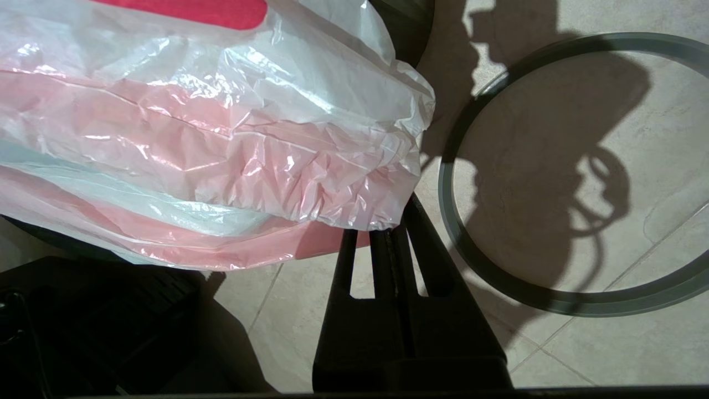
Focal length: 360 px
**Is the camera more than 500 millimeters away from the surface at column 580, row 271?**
No

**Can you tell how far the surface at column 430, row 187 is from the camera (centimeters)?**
Approximately 38.3 centimeters.

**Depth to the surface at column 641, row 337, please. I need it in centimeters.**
The depth is 34.8 centimeters.

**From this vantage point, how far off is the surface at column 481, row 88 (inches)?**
Roughly 13.1 inches.

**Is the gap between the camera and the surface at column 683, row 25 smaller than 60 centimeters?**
Yes

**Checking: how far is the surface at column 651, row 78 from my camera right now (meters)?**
It's 0.283 meters away.

